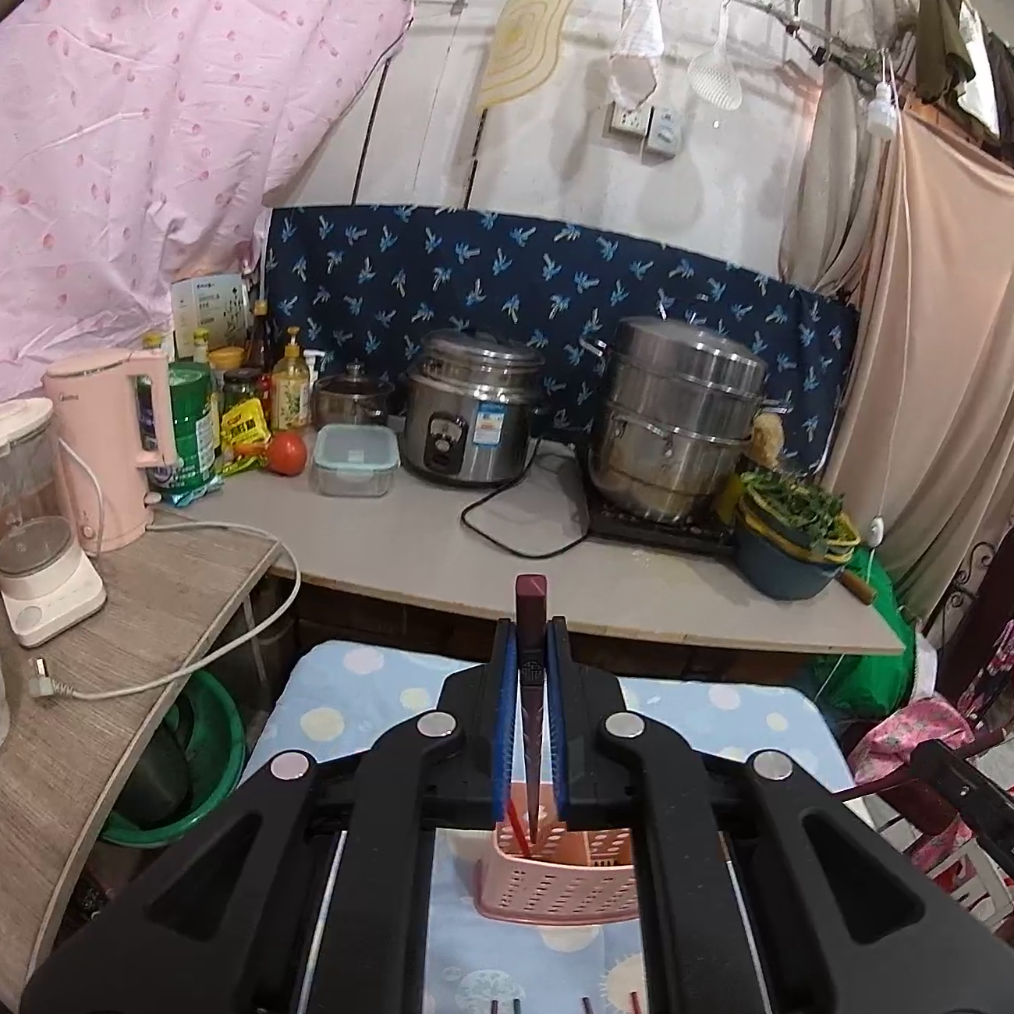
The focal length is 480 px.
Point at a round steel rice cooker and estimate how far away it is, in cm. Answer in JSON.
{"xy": [470, 416], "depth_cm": 79.7}
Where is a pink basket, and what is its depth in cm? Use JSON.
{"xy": [557, 877], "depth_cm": 22.8}
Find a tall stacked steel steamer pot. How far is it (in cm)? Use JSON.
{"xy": [675, 421], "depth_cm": 72.2}
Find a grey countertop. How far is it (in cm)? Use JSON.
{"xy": [405, 537], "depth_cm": 70.0}
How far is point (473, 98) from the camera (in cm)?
83.9
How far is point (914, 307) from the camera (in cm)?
76.9
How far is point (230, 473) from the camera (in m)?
0.74
